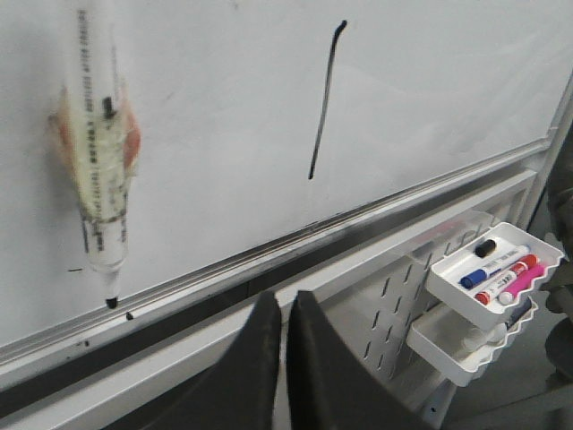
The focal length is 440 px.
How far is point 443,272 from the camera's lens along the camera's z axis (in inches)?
20.38

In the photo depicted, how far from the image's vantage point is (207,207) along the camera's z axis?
0.22m

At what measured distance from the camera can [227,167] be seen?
21.7cm

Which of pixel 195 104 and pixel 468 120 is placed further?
pixel 468 120

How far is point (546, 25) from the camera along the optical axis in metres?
0.42

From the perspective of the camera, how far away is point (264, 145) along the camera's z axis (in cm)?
22.8

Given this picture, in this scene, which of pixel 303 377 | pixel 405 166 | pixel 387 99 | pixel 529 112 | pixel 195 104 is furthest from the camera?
pixel 529 112

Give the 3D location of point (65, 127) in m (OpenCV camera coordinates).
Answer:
(-0.071, -0.022, 0.143)

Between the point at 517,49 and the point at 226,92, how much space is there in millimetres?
312

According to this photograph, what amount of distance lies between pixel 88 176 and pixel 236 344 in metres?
0.09

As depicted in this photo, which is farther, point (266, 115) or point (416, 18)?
point (416, 18)

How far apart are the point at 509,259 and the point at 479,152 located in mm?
192

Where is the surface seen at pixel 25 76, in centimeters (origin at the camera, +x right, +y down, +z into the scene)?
(-8.4, -3.8, 14.2)

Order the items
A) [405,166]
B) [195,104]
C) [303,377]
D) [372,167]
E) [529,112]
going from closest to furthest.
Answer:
[303,377], [195,104], [372,167], [405,166], [529,112]

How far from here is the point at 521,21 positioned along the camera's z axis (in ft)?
1.23

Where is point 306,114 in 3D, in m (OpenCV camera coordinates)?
(0.011, -0.045, 0.240)

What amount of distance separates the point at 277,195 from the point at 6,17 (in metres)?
0.15

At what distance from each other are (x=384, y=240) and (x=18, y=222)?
288 mm

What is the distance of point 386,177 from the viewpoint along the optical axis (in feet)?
1.08

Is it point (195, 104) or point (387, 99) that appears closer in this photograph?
point (195, 104)

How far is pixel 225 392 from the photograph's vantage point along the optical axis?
0.07 meters

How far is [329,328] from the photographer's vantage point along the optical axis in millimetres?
91

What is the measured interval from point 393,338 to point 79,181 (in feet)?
1.46
